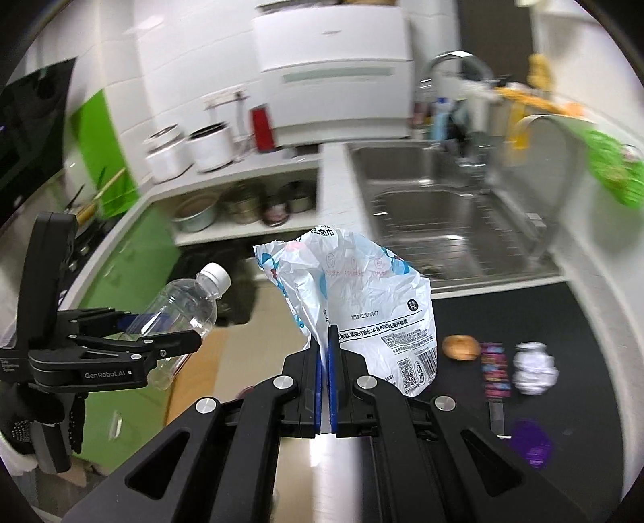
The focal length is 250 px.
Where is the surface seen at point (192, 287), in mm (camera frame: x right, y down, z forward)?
(-118, 13, 199)

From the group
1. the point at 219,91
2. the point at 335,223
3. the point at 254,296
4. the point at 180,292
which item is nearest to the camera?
the point at 180,292

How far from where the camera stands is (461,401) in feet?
0.75

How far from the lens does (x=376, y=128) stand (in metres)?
0.85

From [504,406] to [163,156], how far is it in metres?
1.53

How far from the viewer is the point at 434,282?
0.36 m

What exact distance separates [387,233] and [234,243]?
105.1 centimetres

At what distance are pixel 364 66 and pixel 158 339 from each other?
960 mm

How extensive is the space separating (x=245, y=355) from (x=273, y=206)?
800 mm

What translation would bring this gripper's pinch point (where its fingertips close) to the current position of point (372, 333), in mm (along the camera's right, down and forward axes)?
(27, -1, 10)

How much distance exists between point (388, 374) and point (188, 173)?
1.37 m

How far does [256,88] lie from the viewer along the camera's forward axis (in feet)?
3.18

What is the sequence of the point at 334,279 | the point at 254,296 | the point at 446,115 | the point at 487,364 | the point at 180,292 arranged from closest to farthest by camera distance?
the point at 334,279 → the point at 180,292 → the point at 487,364 → the point at 446,115 → the point at 254,296

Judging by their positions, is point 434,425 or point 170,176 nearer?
point 434,425

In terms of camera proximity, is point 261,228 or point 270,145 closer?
point 270,145

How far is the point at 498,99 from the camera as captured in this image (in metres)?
0.33

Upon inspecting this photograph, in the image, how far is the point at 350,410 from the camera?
0.07 meters

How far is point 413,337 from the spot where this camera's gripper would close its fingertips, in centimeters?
5.7

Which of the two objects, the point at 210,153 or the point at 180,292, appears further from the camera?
the point at 210,153

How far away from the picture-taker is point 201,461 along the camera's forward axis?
45 mm

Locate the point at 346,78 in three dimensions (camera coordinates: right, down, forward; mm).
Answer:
(79, -695, 679)

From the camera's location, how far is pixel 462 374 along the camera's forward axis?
0.830 ft

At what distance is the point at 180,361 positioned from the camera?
0.517ft

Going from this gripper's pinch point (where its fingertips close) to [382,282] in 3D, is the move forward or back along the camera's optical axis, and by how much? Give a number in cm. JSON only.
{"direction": "forward", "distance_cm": 2.4}

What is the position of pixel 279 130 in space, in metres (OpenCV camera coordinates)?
(-0.180, -0.574, 0.862)

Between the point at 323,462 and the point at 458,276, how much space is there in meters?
0.51

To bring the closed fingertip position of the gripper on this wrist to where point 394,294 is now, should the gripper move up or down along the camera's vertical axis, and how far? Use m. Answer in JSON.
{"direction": "up", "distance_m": 0.023}
